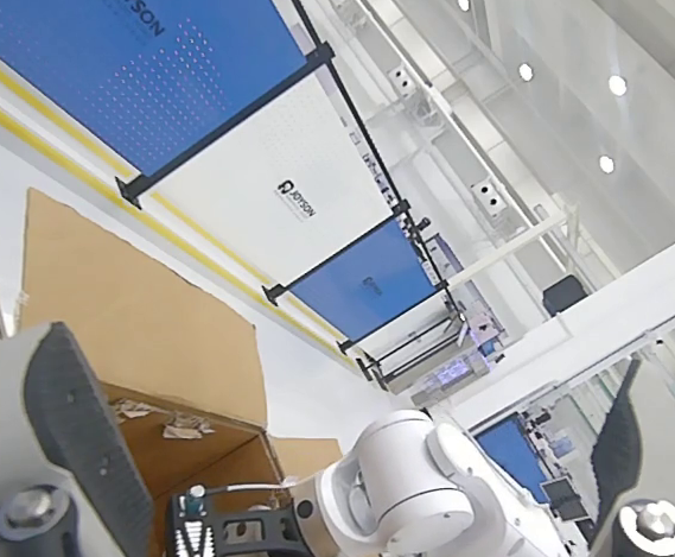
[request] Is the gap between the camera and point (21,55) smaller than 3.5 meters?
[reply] yes
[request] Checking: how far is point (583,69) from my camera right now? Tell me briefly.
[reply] Along the camera's viewing axis, point (583,69) is 6.31 meters out.
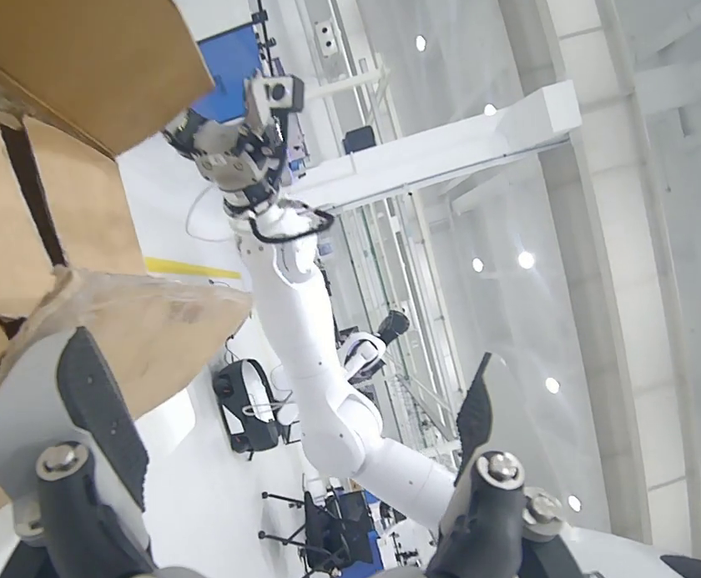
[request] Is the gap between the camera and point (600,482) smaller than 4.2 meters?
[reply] no
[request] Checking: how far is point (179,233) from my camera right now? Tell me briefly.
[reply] Along the camera's viewing axis, point (179,233) is 3.10 meters out.
